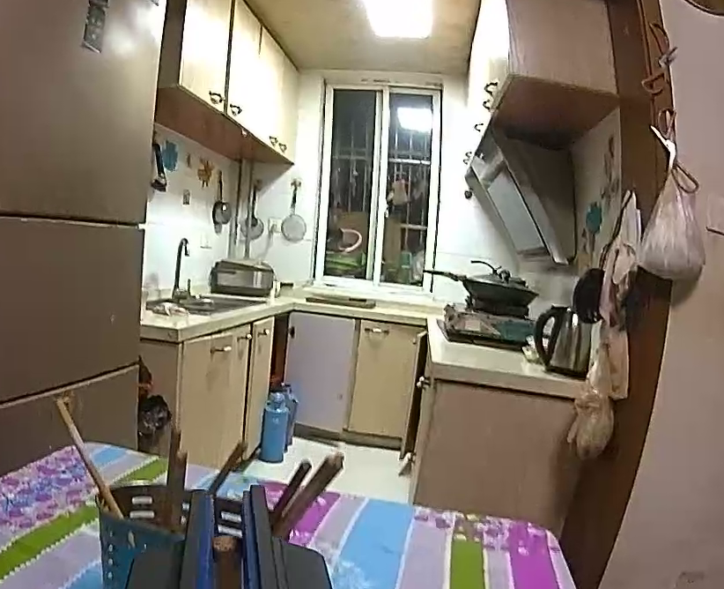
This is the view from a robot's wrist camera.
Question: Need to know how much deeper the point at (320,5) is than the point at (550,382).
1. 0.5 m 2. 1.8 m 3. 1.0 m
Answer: 3.

